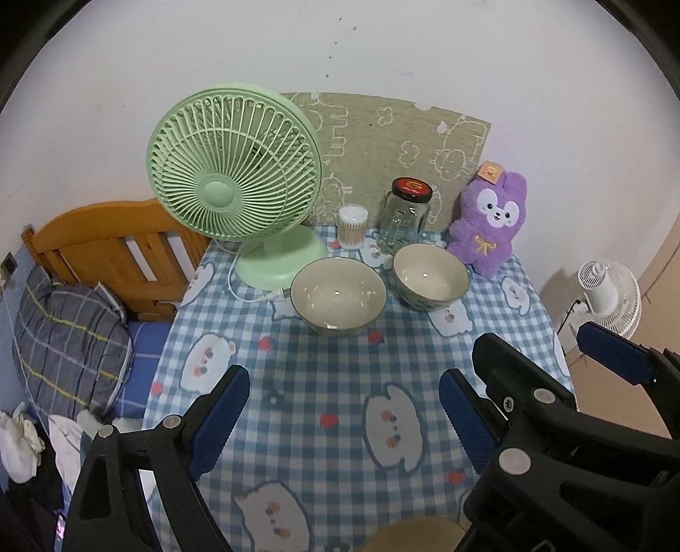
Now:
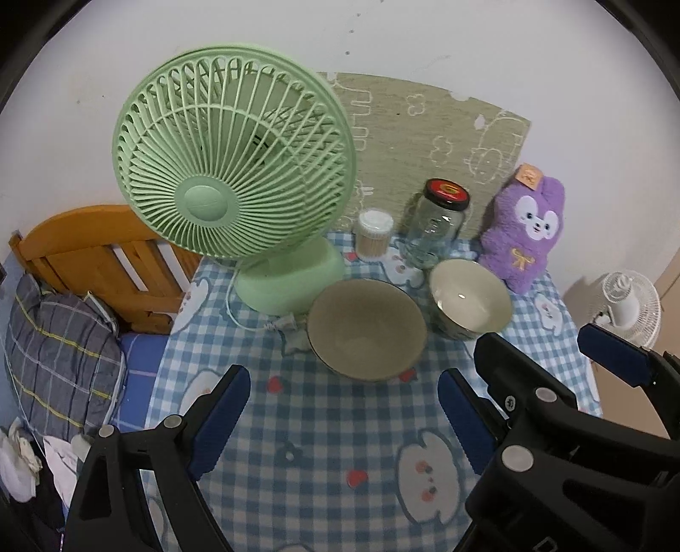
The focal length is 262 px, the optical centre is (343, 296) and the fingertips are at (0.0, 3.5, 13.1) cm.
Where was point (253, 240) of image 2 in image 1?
[251, 222]
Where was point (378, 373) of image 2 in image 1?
[344, 327]
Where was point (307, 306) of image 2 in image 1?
[292, 280]
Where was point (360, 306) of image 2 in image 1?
[335, 280]
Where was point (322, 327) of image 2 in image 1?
[303, 294]
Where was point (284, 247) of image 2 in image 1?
[273, 230]
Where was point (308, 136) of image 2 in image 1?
[288, 147]
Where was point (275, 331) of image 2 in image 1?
[267, 302]
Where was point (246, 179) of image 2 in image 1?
[246, 178]
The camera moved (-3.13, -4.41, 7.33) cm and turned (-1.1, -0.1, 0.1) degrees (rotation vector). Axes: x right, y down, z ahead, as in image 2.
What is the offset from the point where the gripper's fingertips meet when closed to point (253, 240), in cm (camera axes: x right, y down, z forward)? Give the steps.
In image 1: (251, 222)
Lens distortion: too large to triangulate
Estimated depth ≈ 20.5 cm
Right of the camera ≈ -7.4 cm
Down from the camera ≈ -4.7 cm
From the fingertips = (right, down, depth) − fingertips = (-7.4, -4.7, 20.5) − (0.0, 3.5, 13.1) = (-7.4, -8.2, 7.4) cm
If I closed now, would that point be between the fingertips? no
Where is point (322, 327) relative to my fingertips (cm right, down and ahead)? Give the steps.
In image 1: (303, 294)
Lens distortion: small
Corrected for the turn = (303, 294) rotated by (1.1, 0.1, -0.1) degrees = (303, 289)
Disparity in y = 289 − 327 = -38 px
Pixels from centre = 289 − 296 = -7 px
Depth = (focal length × move down − pixels from centre × move ahead) ÷ disparity = (262 × (-4.41) − (-7) × 7.33) ÷ (-38) = (-1155.42 − (-51.31)) ÷ (-38) = -1104.11 ÷ (-38) = 29.1 cm
Right of the camera = (x − centre x) × depth ÷ focal length = (322 − 343) × 29.1 ÷ 262 = -2.3 cm
Down from the camera = (y − centre y) × depth ÷ focal length = (327 − 296) × 29.1 ÷ 262 = 3.4 cm
From the fingertips = (right, down, depth) − fingertips = (-2.3, 3.4, 29.1) − (0.0, 3.5, 13.1) = (-2.3, -0.1, 16.0) cm
If I closed now, would that point be between the fingertips? no
